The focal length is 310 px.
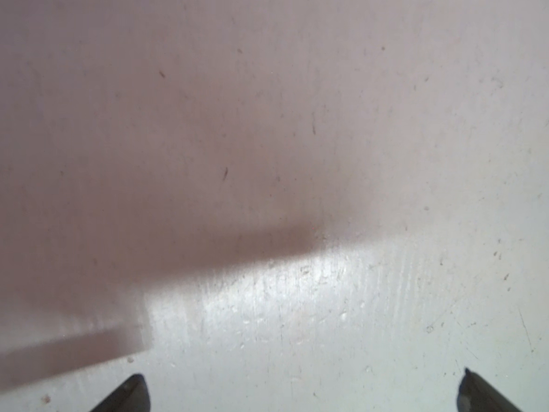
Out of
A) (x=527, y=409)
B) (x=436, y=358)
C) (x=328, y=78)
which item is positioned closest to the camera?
(x=328, y=78)

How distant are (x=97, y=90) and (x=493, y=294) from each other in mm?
200

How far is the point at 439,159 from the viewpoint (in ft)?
0.42

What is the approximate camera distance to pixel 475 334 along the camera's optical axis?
168 mm

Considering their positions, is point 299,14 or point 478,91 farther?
point 478,91

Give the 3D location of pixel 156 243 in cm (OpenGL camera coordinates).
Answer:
(-3.7, -1.1, -10.2)

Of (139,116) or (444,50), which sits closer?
(139,116)

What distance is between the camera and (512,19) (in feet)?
0.40

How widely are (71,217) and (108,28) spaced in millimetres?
49

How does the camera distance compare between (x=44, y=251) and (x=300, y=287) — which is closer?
(x=44, y=251)

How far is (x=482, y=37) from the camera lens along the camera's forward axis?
0.12m

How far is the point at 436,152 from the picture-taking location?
0.418 ft

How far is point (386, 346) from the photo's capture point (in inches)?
5.80

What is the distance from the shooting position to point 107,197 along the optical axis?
9.5 centimetres

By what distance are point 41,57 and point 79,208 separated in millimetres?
36

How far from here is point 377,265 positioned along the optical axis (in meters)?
0.13

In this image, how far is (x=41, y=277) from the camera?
9.5 centimetres

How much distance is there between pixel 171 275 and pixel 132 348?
0.03 m

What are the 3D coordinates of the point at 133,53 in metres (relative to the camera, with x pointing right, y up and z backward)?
(-0.037, 0.038, -0.088)

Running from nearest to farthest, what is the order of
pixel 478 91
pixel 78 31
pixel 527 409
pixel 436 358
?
pixel 78 31 → pixel 478 91 → pixel 436 358 → pixel 527 409

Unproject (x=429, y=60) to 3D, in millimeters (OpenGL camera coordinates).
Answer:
(59, 51, -116)

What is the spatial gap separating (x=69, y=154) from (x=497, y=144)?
0.16 metres

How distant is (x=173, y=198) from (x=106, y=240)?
0.88 inches
